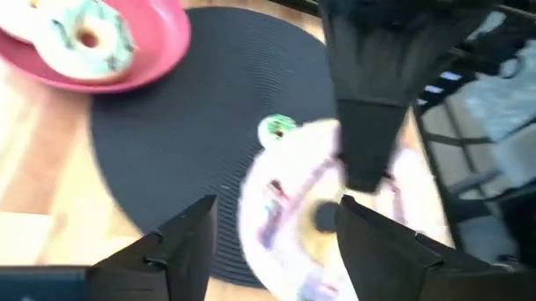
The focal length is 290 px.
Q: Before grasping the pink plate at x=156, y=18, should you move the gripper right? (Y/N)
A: N
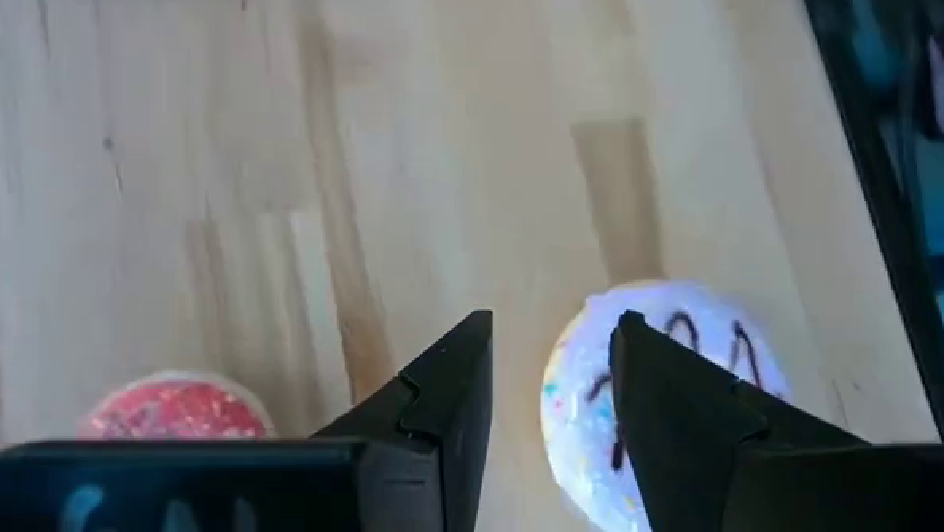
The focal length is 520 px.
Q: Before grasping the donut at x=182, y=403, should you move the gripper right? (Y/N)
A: N
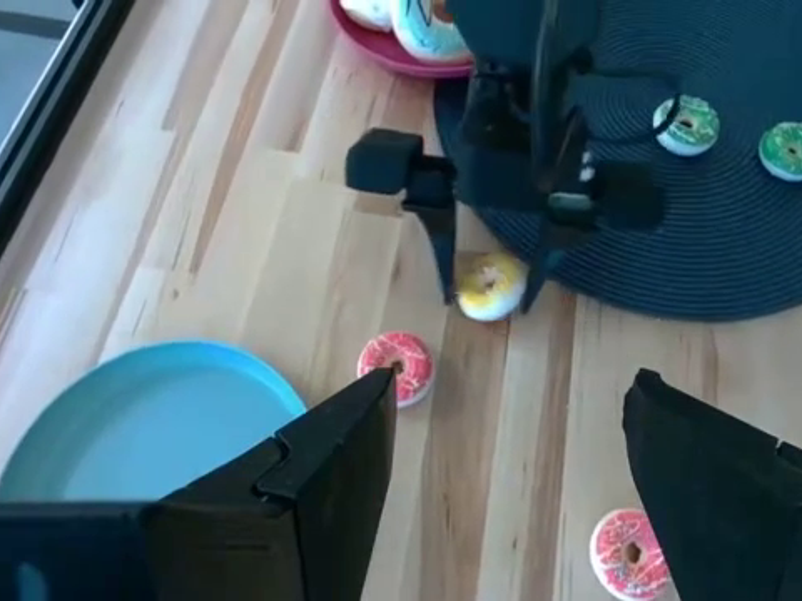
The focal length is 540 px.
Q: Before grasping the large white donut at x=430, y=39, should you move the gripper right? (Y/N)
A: N
